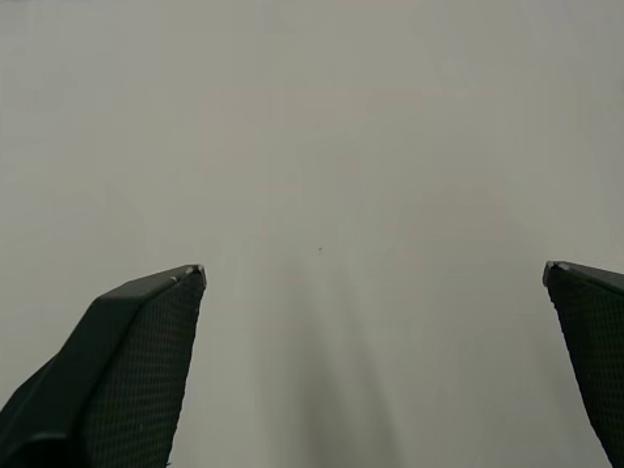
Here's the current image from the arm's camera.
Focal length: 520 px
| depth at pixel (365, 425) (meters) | 0.147 |
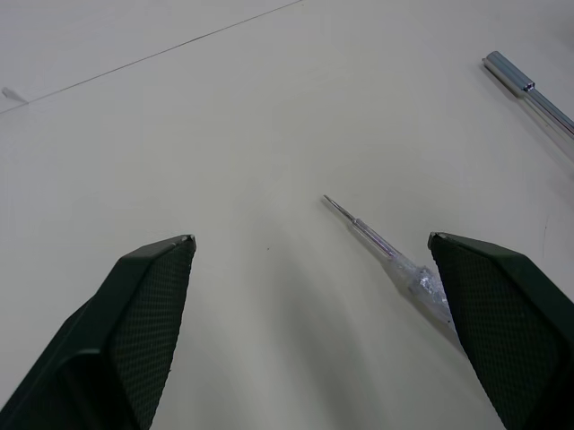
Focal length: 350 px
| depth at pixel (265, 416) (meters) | 0.135 |
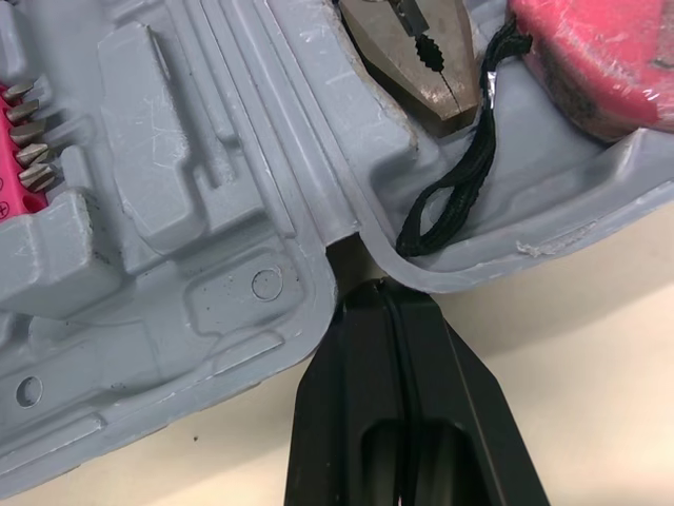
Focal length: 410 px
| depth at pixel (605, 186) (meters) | 0.080 |
